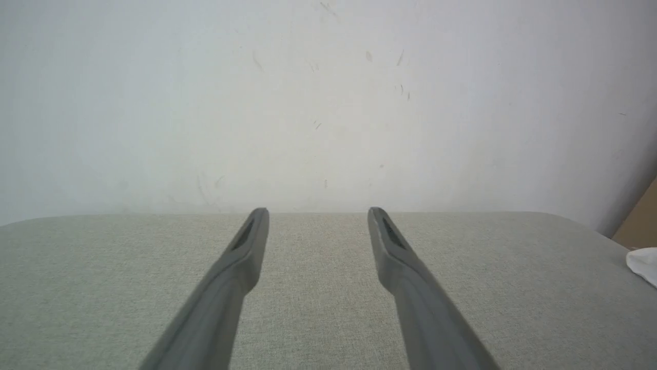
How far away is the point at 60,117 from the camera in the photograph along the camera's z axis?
1.477ft

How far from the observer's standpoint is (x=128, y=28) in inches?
16.23

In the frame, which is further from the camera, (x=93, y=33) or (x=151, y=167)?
(x=151, y=167)

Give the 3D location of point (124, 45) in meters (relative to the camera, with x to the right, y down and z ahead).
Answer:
(-0.354, -0.266, 0.421)

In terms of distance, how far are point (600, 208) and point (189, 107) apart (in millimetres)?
1289

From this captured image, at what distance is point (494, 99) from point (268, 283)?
2.124 ft

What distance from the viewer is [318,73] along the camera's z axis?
1.645ft

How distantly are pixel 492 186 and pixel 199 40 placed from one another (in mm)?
786

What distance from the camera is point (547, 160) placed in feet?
2.266

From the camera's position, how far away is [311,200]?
0.620 metres

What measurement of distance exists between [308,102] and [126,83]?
13.38 inches

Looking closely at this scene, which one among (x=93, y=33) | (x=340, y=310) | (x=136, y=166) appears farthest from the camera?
(x=136, y=166)

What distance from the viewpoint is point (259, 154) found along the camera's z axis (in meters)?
0.550

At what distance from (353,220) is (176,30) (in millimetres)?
456

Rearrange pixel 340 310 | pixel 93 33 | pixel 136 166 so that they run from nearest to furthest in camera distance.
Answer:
pixel 340 310 → pixel 93 33 → pixel 136 166

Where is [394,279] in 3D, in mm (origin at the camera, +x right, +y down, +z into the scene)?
(23, 28, 84)

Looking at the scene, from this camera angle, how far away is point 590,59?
575 mm

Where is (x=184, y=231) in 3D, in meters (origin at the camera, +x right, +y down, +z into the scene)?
(-0.210, 0.051, 0.367)

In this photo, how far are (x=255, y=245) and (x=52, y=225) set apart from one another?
0.464m

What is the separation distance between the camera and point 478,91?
1.879 feet

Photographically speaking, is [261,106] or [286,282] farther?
[261,106]

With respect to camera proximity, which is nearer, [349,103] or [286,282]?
[286,282]

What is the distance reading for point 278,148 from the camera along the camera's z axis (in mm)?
552
